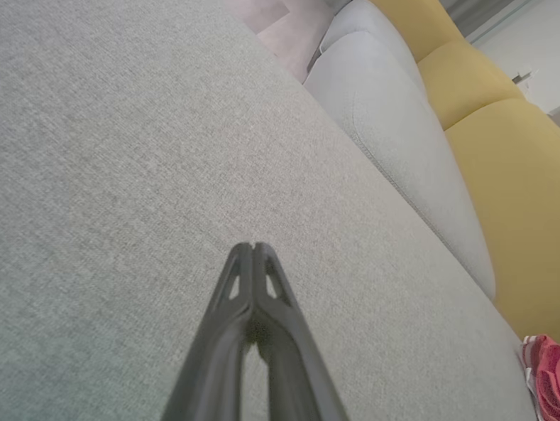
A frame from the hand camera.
<question>Quick one: the spot at 443,330 or the spot at 336,315, which is farther out from the camera?</question>
<answer>the spot at 443,330</answer>
<question>Give me the depth of the spot at 543,20. Measure in metres.</question>
<answer>about 2.44 m</answer>
<question>What distance separates the spot at 419,135 from the camera? Measure in metres.</question>
<answer>about 0.87 m</answer>
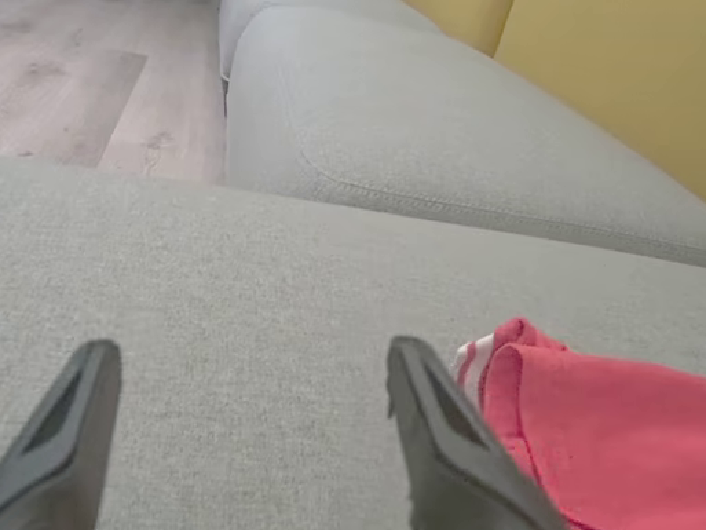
<question>Quick one: the spot at 103,190 or the spot at 223,55, which is farther out from the camera?</question>
<answer>the spot at 223,55</answer>
<question>Give me the depth of the spot at 299,402. Measure in metres.</question>
<answer>about 0.27 m</answer>
<question>What distance separates the spot at 141,519 from the camera? Measure in metres.</question>
<answer>about 0.21 m</answer>
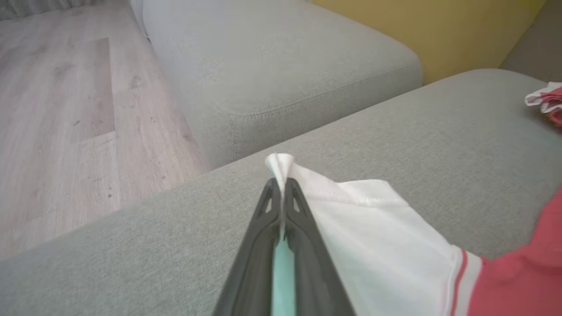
<question>Quick one: the spot at 494,305 or the spot at 129,224, which is farther out from the camera?</question>
<answer>the spot at 129,224</answer>
<question>Give me the depth of the spot at 144,271. Measure in metres.</question>
<answer>about 0.16 m</answer>
<question>What distance separates the spot at 411,220 from the camera? Measure in metres.</question>
<answer>about 0.17 m</answer>
